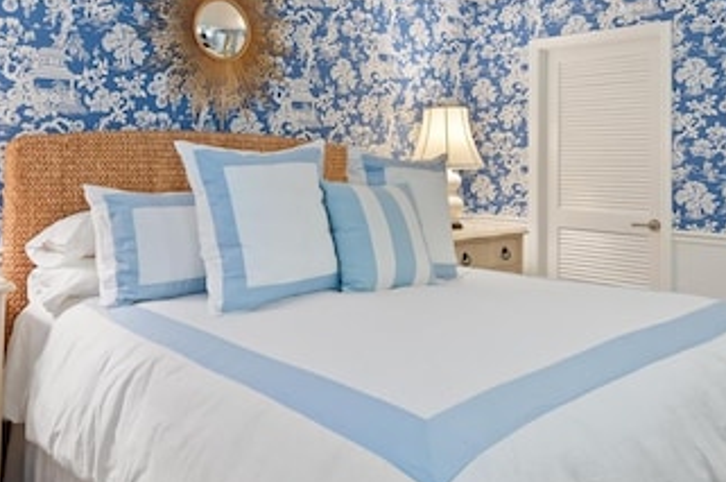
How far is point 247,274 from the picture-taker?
6.86 feet

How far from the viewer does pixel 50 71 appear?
8.48 feet

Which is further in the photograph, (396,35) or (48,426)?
(396,35)

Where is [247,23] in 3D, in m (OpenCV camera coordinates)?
(-0.54, -1.02, 3.12)

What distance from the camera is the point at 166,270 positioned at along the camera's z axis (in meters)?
2.18

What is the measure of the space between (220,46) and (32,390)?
64.7 inches

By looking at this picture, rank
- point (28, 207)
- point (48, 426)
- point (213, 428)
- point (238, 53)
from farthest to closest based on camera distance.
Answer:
point (238, 53) > point (28, 207) > point (48, 426) > point (213, 428)

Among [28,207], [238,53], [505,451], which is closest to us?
[505,451]

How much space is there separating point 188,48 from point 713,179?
270cm

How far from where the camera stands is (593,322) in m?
1.98

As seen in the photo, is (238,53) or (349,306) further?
(238,53)

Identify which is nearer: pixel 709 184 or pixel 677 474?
pixel 677 474

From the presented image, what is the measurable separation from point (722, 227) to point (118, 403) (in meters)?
3.10

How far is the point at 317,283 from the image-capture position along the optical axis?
227 centimetres

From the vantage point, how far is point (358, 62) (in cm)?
378

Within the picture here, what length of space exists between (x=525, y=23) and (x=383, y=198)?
7.43ft

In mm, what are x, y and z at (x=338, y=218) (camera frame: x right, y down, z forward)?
(-89, -85, 2403)

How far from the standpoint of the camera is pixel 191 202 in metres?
2.33

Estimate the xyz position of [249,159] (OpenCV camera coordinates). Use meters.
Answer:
(-0.39, -0.28, 2.31)

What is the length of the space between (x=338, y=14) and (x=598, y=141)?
169 cm

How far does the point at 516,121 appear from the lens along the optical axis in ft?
14.3

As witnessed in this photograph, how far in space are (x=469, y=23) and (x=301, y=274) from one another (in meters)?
2.90

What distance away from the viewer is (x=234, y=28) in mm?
3069
